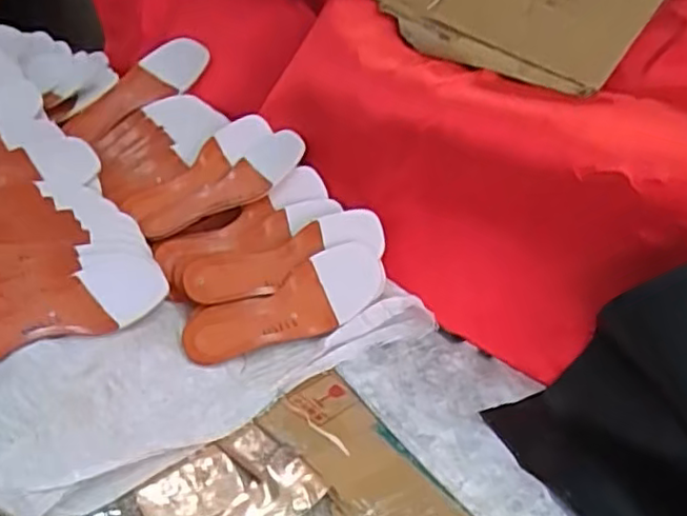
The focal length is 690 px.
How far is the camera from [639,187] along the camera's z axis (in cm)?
66.3

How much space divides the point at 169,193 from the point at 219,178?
65 mm

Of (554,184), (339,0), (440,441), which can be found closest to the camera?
(440,441)

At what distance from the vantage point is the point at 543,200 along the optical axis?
0.724 meters

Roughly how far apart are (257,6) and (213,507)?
751mm

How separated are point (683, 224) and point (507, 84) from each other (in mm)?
223

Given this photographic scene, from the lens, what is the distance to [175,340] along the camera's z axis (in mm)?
692

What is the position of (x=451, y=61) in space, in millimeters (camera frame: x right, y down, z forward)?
(116, -212, 784)

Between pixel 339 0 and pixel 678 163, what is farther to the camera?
pixel 339 0

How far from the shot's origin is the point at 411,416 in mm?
663

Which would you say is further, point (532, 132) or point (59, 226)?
point (59, 226)

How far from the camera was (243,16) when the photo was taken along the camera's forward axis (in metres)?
1.044

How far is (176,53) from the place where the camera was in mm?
943

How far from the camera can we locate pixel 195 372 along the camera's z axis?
2.204 ft

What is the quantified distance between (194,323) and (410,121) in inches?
12.38

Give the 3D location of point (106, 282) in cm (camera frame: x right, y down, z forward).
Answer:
(-24.8, 2.6, 70.5)

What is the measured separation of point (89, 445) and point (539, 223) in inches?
19.41

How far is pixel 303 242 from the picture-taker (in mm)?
781

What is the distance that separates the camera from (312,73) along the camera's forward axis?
82.5 centimetres

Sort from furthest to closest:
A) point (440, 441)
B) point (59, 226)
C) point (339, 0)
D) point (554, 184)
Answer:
1. point (339, 0)
2. point (59, 226)
3. point (554, 184)
4. point (440, 441)

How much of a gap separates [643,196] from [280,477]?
0.417 metres

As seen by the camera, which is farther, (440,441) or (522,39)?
(522,39)

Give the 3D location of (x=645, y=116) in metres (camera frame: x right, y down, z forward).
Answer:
(0.272, -0.127, 0.666)
